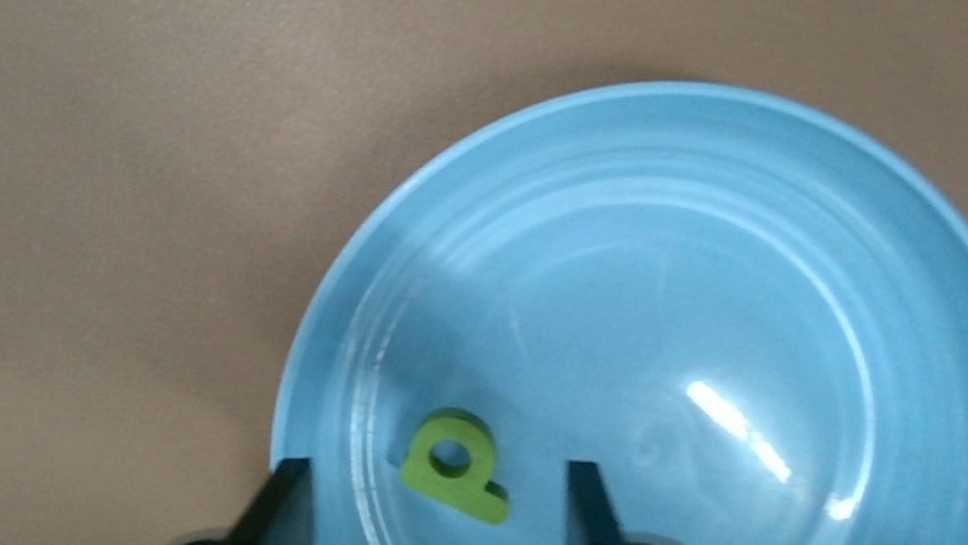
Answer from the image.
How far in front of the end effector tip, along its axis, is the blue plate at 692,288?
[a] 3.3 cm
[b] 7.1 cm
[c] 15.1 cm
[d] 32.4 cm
[a]
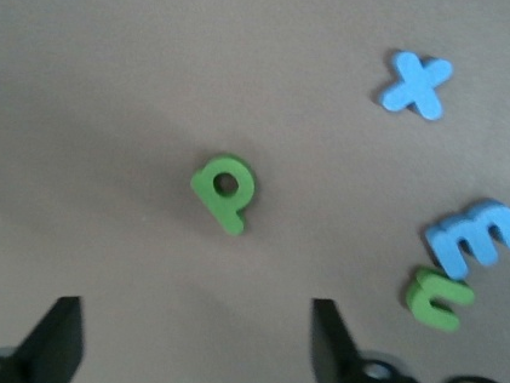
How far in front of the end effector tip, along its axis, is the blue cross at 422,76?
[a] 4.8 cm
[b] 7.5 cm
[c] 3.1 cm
[c]
